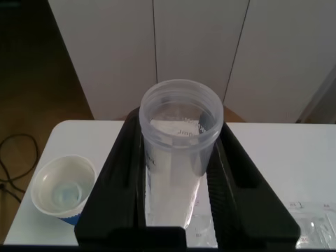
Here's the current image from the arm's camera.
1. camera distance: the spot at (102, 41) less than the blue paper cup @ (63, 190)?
no
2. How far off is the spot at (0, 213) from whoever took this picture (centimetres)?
~106.0 centimetres
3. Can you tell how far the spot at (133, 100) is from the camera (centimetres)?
~131.2 centimetres
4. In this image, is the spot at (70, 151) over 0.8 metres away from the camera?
no
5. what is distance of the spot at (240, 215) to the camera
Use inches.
~2.8 inches
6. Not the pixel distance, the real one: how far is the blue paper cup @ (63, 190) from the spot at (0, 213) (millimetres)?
~1131 millimetres
